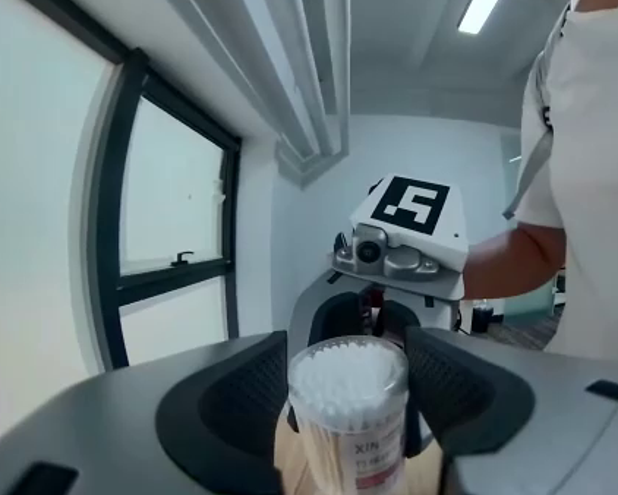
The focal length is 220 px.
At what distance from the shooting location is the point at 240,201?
1.496 metres

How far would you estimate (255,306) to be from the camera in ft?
4.959

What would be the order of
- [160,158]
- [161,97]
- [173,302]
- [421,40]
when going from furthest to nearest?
[421,40] > [173,302] > [160,158] > [161,97]

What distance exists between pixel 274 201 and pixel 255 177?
20.8 centimetres

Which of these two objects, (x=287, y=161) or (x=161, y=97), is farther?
(x=287, y=161)

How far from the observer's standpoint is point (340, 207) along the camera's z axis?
235.1 centimetres

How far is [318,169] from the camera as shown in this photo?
2.385 metres

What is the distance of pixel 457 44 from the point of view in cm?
158.3

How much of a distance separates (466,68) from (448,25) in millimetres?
837

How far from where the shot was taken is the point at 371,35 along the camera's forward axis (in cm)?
171.7

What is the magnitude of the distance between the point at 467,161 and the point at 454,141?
0.960ft

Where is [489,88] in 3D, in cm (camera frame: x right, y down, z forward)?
(234.6, -208.7, 187.8)

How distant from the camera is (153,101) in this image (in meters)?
0.747

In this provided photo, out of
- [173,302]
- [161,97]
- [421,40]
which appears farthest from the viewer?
[421,40]

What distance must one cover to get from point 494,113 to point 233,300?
3.532m

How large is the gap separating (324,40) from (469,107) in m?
1.938

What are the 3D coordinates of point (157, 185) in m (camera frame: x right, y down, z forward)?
(-0.706, -0.267, 0.919)

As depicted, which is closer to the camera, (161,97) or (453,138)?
(161,97)

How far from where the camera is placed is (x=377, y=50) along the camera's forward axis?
1.930 meters

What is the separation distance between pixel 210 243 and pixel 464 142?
109.92 inches

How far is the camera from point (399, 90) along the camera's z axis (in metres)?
2.152

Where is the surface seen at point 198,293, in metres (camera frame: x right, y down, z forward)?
(-0.656, 0.279, 1.278)

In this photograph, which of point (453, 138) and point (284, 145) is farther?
point (453, 138)
